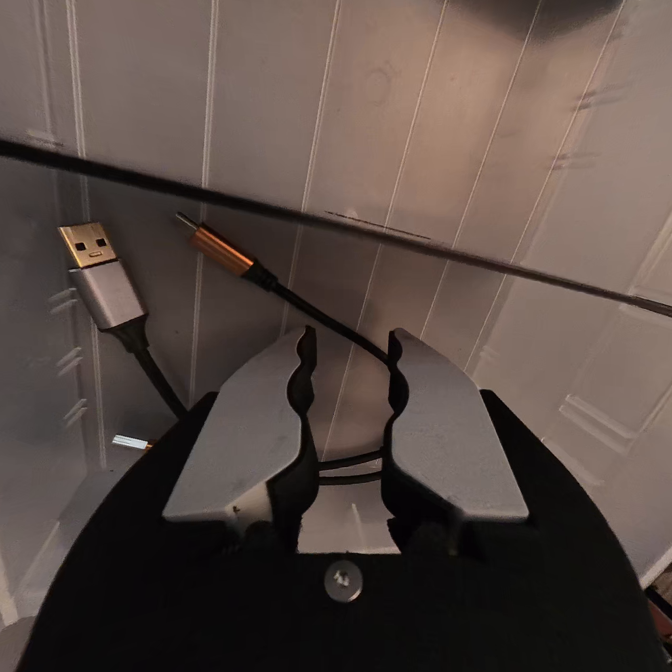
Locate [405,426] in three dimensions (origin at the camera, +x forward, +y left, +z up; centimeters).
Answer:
(7.9, -1.8, -2.3)

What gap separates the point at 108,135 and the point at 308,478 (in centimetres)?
11.9

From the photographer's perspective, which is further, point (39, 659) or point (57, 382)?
point (57, 382)

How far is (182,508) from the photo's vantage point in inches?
2.51

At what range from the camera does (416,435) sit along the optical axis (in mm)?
77

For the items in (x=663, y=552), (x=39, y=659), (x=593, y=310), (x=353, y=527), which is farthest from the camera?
(x=353, y=527)

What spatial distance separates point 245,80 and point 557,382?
163 mm

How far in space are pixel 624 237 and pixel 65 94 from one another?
189mm

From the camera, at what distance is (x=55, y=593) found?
0.052 m

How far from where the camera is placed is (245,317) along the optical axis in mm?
140

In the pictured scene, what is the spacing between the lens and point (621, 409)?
113mm

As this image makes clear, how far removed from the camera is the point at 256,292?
5.39 inches

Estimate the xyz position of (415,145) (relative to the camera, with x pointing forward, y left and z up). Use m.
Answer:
(0.128, -0.031, 0.072)

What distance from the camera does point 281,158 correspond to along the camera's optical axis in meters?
0.120

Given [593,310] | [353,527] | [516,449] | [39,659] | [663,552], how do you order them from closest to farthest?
[39,659]
[516,449]
[663,552]
[593,310]
[353,527]

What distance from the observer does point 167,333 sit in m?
0.135

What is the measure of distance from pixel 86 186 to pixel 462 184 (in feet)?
0.446

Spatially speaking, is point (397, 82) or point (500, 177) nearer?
point (397, 82)

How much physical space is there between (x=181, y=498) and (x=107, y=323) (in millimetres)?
75

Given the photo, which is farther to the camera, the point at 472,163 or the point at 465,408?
the point at 472,163

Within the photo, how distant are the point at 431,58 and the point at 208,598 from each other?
0.162m

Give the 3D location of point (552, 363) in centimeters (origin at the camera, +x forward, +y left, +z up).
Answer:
(13.9, -9.7, -1.3)

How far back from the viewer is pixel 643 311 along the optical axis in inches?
4.35
